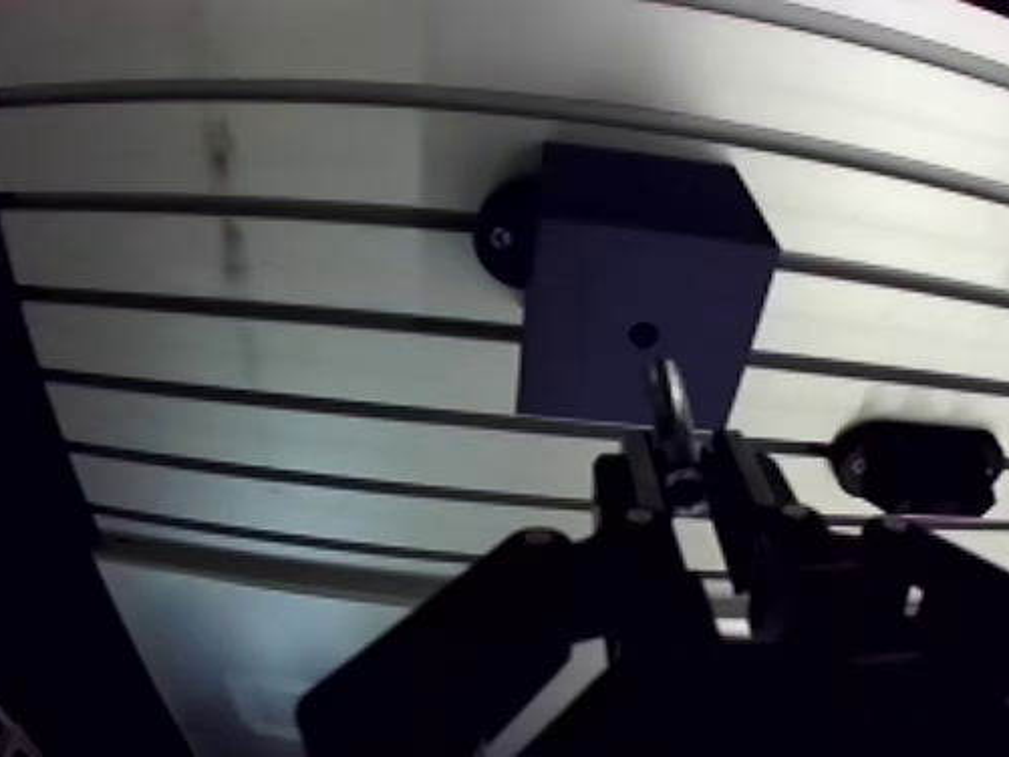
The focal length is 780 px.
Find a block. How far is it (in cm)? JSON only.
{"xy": [633, 262], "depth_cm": 23.1}
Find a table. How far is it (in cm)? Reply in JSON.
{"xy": [260, 272], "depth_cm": 31.1}
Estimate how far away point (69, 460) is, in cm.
38.3
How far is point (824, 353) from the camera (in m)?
0.334
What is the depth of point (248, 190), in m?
0.287
